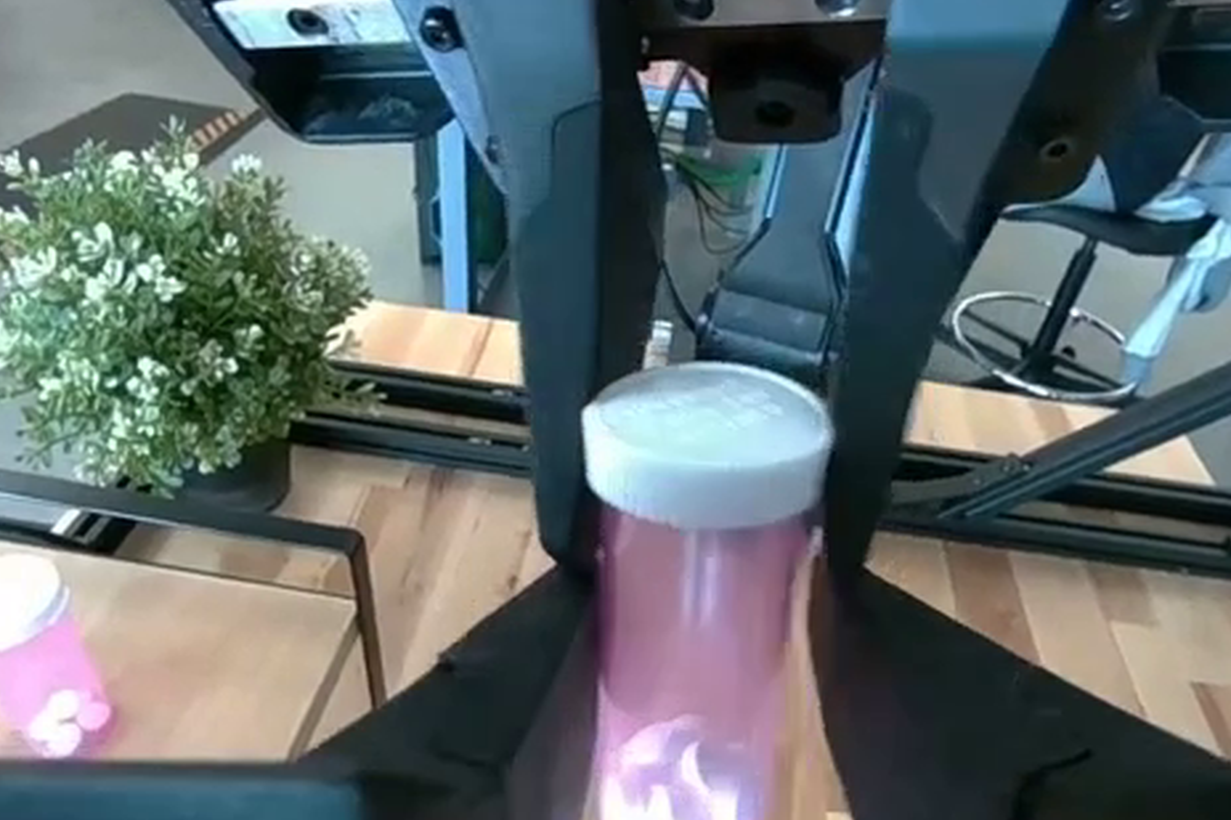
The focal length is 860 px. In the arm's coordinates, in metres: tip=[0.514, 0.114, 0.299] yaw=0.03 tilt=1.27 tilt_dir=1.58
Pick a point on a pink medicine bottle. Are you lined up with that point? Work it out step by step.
Pink medicine bottle: pixel (704, 431)
Going straight down, the gripper lands at: (721, 597)
Offset right in the image ≈ -0.006 m
Offset up in the image ≈ -0.003 m
Image right, in the arm's axes = (cos(yaw), sin(yaw)) = (cos(0.03), sin(0.03)) = (1.000, 0.030)
Image up, in the arm's axes = (-sin(yaw), cos(yaw)) = (-0.030, 1.000)
Move = offset right × image right + offset up × image up = -0.006 × (1.000, 0.030) + (-0.003) × (-0.030, 1.000) = (-0.006, -0.003) m
Target = tip + move = (0.514, 0.114) + (-0.006, -0.003) = (0.508, 0.111) m
Distance to move = √((-0.006)² + (-0.003)²) = 0.007 m
Lined up (within 0.02 m)? 0.007 < 0.02, so yes
